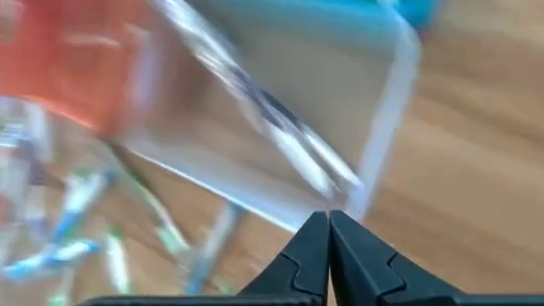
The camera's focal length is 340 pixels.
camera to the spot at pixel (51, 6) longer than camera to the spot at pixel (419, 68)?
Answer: yes
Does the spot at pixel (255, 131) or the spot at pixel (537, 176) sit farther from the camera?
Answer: spot at pixel (255, 131)
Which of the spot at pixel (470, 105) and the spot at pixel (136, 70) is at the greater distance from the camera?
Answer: spot at pixel (136, 70)
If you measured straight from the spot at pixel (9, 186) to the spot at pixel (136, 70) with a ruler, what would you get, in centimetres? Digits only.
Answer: 31.8
